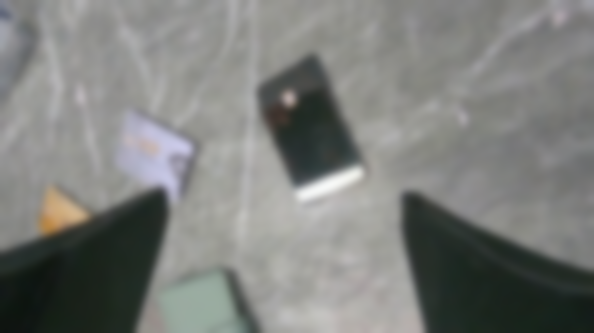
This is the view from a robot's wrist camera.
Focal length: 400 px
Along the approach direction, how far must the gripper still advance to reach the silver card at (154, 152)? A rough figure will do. Around 146 millimetres forward.
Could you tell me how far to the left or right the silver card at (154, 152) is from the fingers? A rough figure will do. 123 millimetres to the left or so.
